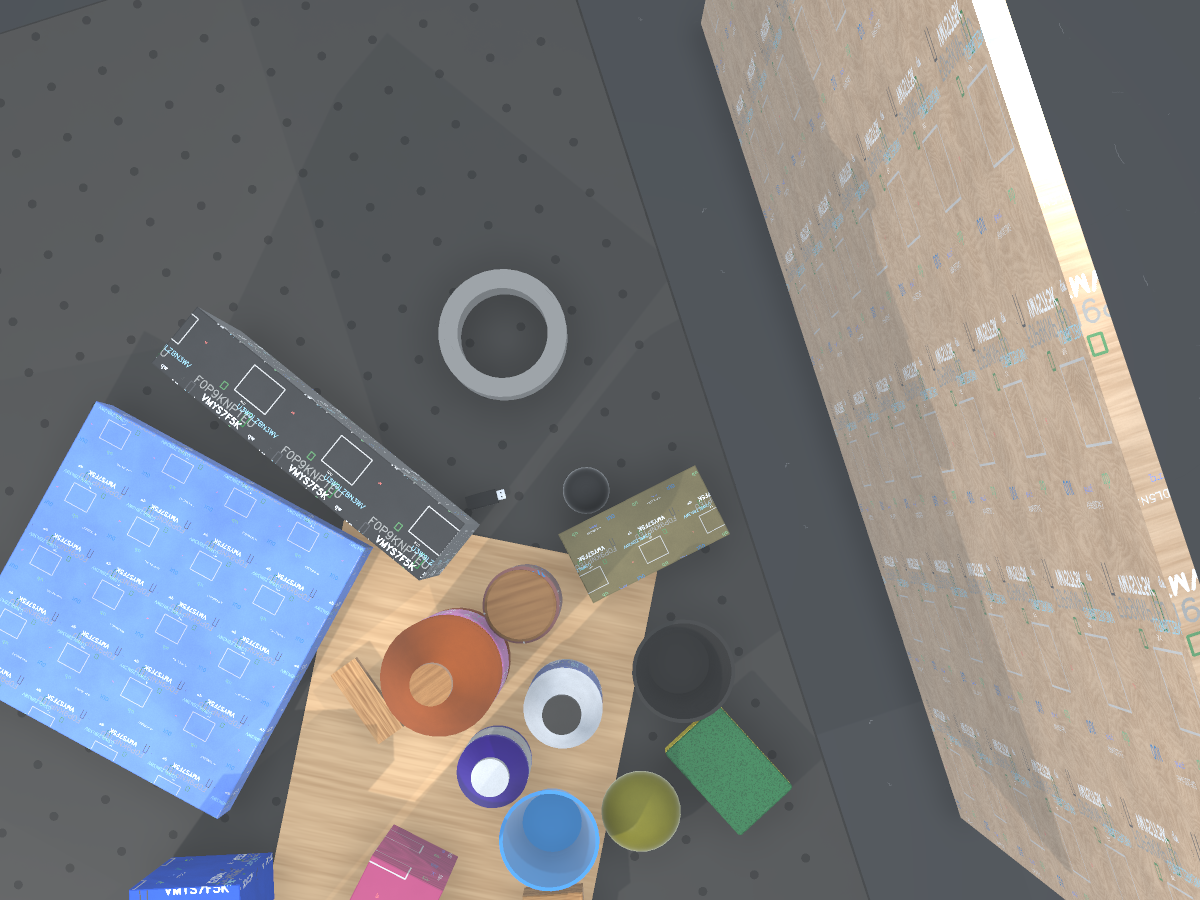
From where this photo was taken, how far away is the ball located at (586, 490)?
177 centimetres
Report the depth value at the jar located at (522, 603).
166 centimetres
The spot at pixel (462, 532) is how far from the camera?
166 centimetres
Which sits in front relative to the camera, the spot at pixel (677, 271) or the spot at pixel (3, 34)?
the spot at pixel (3, 34)
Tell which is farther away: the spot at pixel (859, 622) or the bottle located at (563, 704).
the spot at pixel (859, 622)
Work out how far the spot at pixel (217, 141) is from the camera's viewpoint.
182 centimetres
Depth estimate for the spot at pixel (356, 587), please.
181 centimetres
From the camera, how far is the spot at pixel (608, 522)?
174 centimetres
